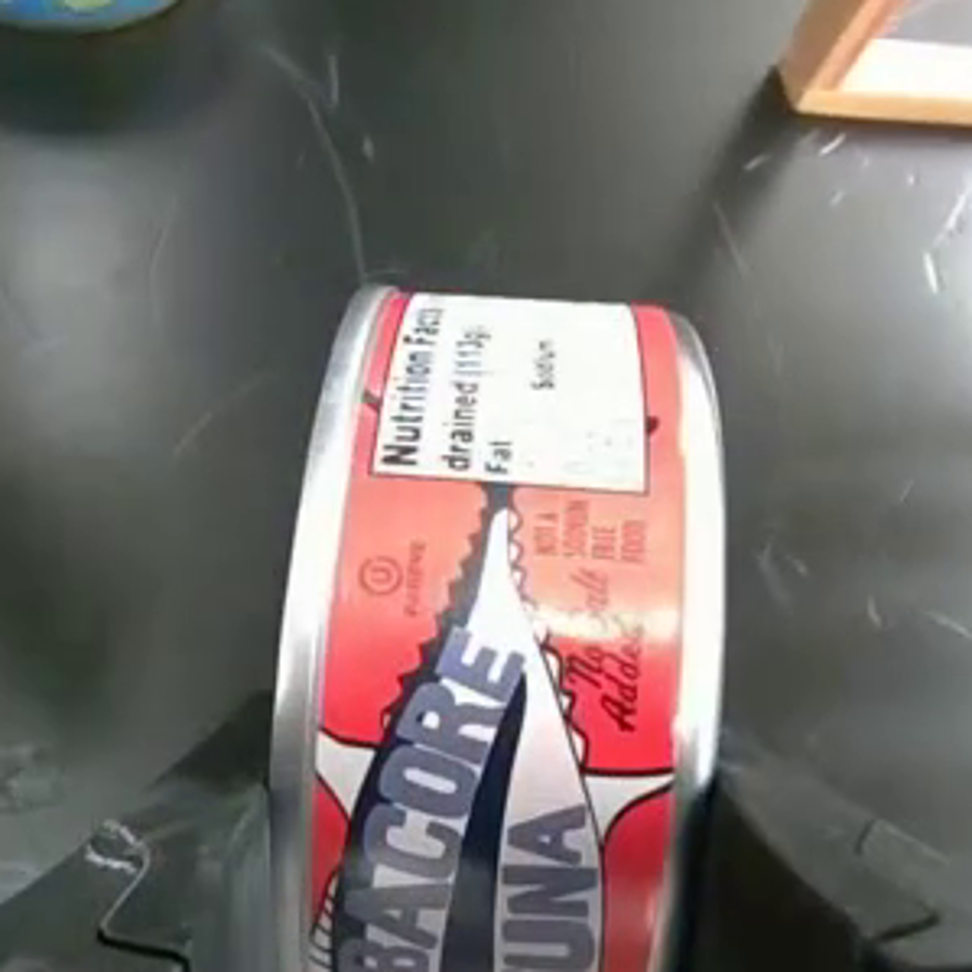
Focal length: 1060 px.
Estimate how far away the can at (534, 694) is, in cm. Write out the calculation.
True size: about 3.6 cm
Edges: (281, 672), (718, 711)
Apparent size = sqrt((718 - 281)^2 + (711 - 672)^2) = 439 px
Depth = focal length * true size / apparent size = 1060 * 3.6 / 439 = 8.7 cm
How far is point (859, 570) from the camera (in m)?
0.231
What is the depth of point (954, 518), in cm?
24.1
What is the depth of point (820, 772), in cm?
21.0
